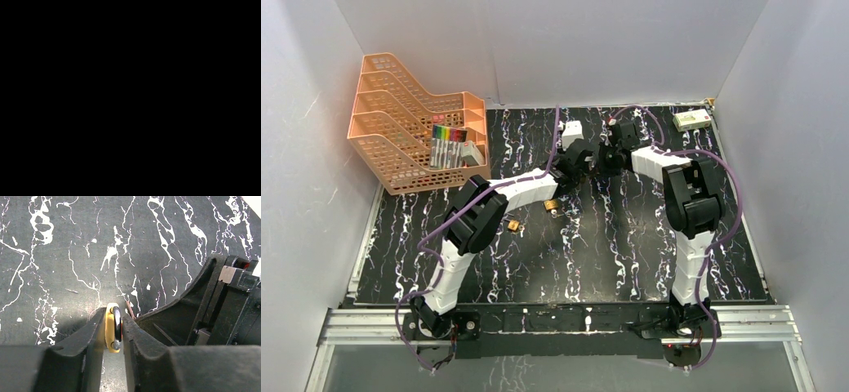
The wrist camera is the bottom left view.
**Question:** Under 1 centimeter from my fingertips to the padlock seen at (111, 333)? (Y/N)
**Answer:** N.

